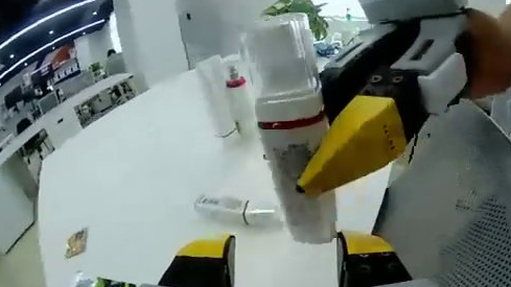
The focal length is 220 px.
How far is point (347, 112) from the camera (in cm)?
8.7
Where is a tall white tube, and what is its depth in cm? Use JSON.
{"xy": [279, 42], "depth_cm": 7.7}
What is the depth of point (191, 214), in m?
0.302
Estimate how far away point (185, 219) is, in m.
0.295
